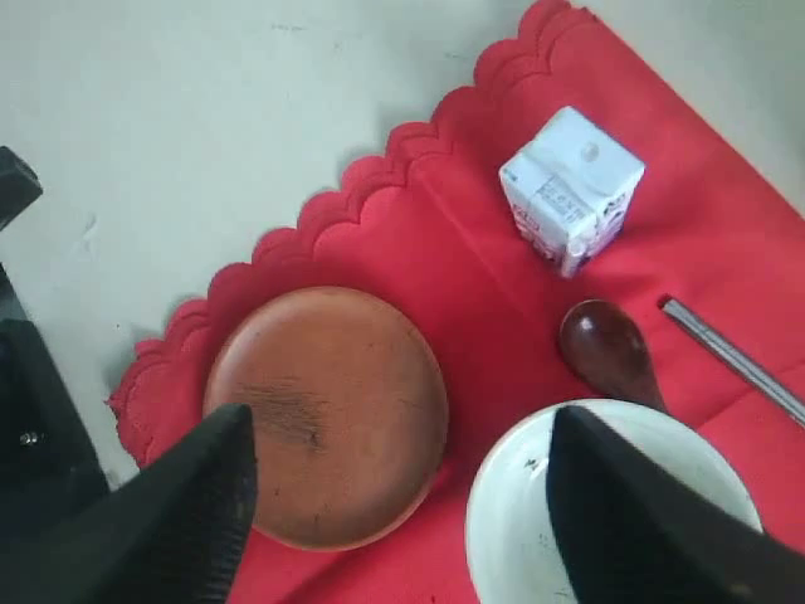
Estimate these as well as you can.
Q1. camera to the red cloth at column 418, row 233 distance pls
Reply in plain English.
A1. The depth of the red cloth is 14.9 in.

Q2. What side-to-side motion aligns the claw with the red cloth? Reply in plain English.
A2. The lateral move that lines the hand up with the red cloth is 0.6 in right.

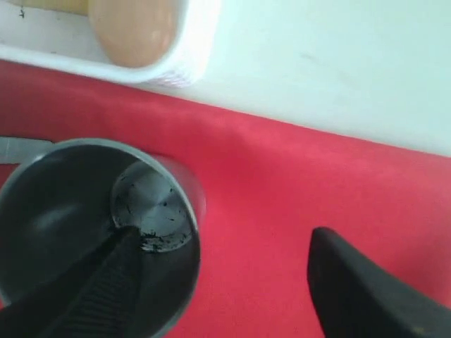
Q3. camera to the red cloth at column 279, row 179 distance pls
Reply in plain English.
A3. The depth of the red cloth is 7.2 in.

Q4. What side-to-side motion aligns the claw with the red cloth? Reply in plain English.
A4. The lateral move that lines the hand up with the red cloth is 1.2 in right.

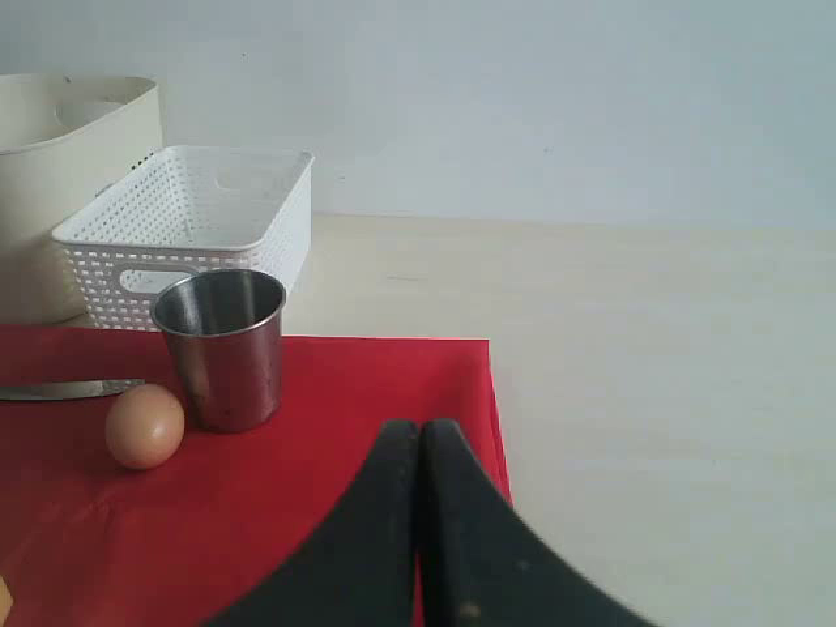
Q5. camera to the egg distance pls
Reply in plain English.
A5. The depth of the egg is 14.2 in.

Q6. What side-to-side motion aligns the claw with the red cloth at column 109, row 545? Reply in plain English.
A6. The lateral move that lines the hand up with the red cloth is 6.0 in left.

